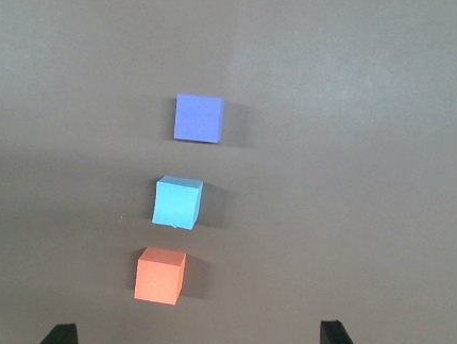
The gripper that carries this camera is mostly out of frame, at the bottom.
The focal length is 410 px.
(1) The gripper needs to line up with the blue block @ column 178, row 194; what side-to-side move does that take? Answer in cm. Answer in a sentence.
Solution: That's 5.3 cm left.
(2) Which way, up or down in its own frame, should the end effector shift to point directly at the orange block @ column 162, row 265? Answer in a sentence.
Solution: Shift down.
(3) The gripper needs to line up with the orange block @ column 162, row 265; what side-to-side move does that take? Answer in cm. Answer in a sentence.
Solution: That's 8.0 cm left.
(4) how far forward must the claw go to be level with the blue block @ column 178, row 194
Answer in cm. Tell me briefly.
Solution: About 41.1 cm, forward only.
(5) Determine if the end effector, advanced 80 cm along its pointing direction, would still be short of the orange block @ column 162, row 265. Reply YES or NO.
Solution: NO
